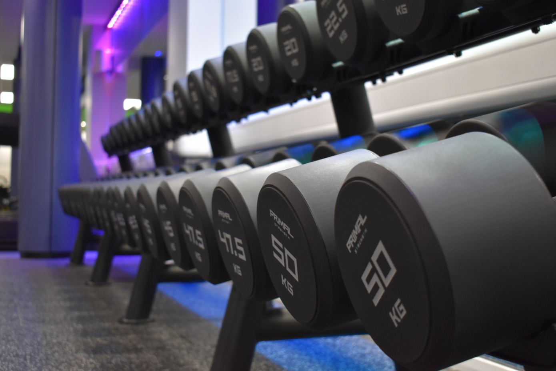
<question>Please report the distance between the lens and the dumbbell rack leg at (x=149, y=286). (in feet)</question>
<answer>about 7.0 feet</answer>
